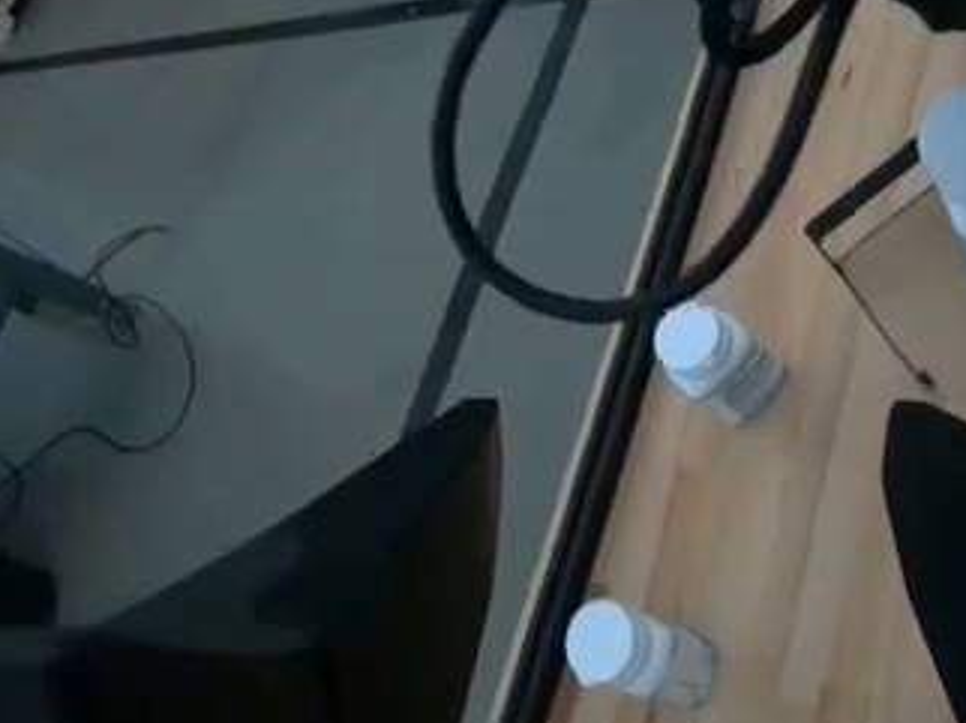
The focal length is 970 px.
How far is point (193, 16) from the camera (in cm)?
329.3
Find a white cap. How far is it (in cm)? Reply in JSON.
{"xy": [604, 646], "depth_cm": 47.0}
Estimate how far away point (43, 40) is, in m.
3.918
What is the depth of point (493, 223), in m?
2.063
